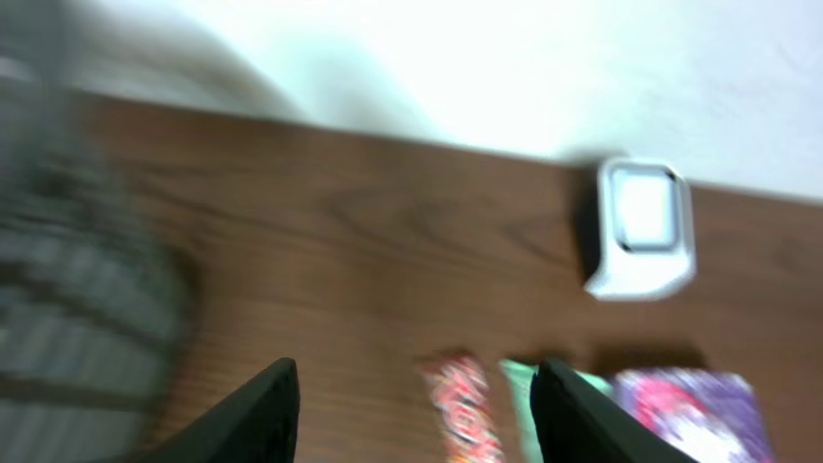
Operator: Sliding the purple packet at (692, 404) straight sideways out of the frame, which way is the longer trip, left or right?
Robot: left
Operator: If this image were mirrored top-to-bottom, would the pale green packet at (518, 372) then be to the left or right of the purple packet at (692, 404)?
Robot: left
